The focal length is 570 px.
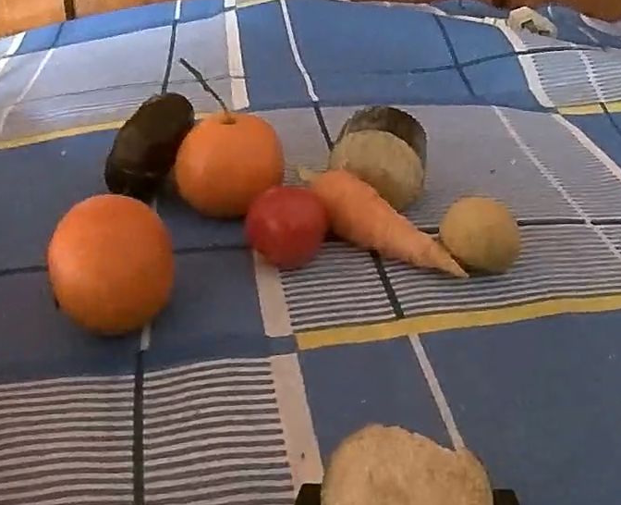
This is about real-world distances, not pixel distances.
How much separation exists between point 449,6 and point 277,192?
37.5cm

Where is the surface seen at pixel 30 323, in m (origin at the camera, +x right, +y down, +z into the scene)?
(-0.089, 0.018, 0.163)

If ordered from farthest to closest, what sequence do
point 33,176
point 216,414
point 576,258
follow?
point 33,176
point 576,258
point 216,414

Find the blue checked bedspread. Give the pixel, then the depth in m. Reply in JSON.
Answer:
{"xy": [595, 375], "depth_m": 0.147}

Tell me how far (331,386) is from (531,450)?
55 mm

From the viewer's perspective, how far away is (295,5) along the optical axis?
37.1cm

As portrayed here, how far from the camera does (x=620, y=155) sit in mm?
261

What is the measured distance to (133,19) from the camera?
1.290 feet

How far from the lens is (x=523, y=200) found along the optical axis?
0.22 m

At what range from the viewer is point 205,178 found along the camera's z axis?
0.19 m

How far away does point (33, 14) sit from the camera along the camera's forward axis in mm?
422

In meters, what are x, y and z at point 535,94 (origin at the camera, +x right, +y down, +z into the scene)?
(0.128, -0.097, 0.309)

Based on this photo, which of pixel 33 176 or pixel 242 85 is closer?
pixel 33 176

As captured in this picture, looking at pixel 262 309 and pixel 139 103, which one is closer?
pixel 262 309

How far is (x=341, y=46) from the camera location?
34.2 cm

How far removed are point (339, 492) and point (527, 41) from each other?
0.32 meters

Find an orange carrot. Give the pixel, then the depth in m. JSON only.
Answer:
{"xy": [384, 222], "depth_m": 0.185}

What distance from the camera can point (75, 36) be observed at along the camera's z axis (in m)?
0.38

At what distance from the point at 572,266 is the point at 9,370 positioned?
189mm
